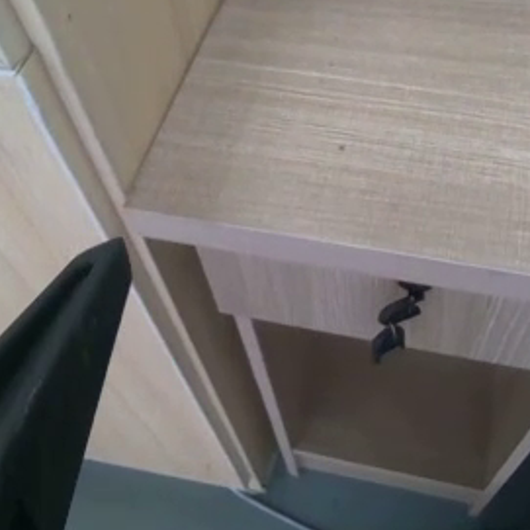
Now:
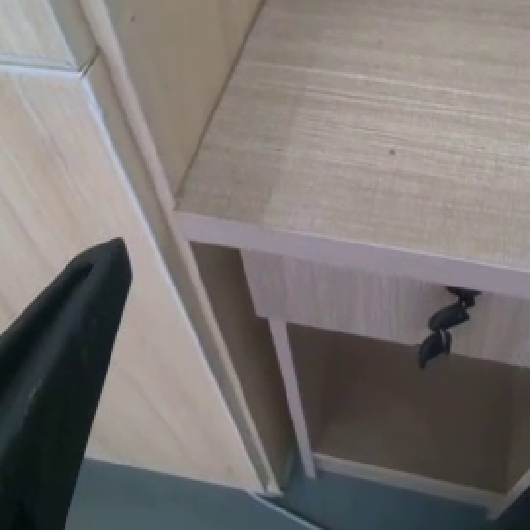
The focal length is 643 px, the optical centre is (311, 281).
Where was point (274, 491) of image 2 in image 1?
[256, 489]
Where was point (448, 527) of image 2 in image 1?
[430, 523]
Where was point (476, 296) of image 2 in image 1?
[426, 290]
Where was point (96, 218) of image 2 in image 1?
[48, 215]
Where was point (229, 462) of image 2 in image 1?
[207, 459]
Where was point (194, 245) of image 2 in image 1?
[149, 241]
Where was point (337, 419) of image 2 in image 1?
[317, 417]
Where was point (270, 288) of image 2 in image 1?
[229, 284]
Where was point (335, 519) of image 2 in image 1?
[317, 516]
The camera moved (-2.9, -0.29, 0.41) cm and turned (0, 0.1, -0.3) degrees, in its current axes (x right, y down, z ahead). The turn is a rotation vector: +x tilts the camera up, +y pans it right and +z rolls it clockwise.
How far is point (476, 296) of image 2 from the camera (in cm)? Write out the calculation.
Match in image 1: (426, 290)
Lens distortion: small
Without the rotation = (426, 290) rotated by (0, -0.1, 0.3) degrees = (425, 291)
Shift in x = 425 - 476 = -51 px
Pixels from centre = 425 - 311 = 114 px
Depth = (focal length · move right - pixels from centre · move ahead) / shift = (643 · (-2.9) - 114 · 0.41) / (-51) = (-1864.7 - 46.74) / (-51) = -1911.44 / (-51) = 37.5 cm
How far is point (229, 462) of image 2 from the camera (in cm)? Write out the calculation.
Match in image 1: (207, 459)
Lens distortion: small
Without the rotation = (207, 459) rotated by (0, -0.1, 0.3) degrees = (205, 459)
Shift in x = 205 - 229 = -24 px
Pixels from centre = 205 - 311 = -106 px
Depth = (focal length · move right - pixels from centre · move ahead) / shift = (643 · (-2.9) - (-106) · 0.41) / (-24) = (-1864.7 - (-43.46)) / (-24) = -1821.24 / (-24) = 75.9 cm
